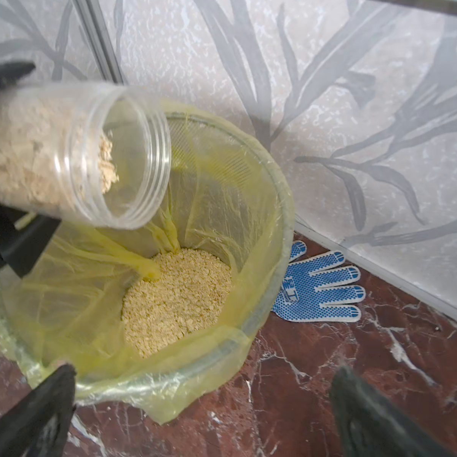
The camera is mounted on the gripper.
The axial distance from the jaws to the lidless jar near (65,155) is 2 inches.
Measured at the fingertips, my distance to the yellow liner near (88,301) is 10 inches.
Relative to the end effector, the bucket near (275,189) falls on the right.
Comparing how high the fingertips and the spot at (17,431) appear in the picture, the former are higher.
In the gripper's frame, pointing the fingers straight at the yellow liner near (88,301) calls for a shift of 6 inches to the left and 5 inches down.
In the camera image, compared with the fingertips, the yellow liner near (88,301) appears higher.
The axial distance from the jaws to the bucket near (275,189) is 6 inches.
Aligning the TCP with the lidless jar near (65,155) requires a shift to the left.
